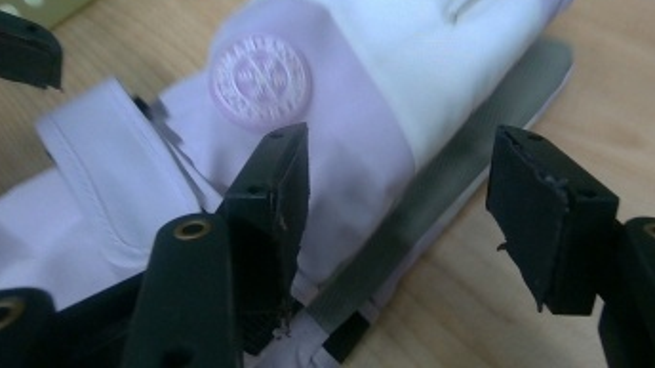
A grasp on the round embossed badge requires a jaw opening of about 2.8 cm.
From where the picture was taken, the round embossed badge is about 12.2 cm away.
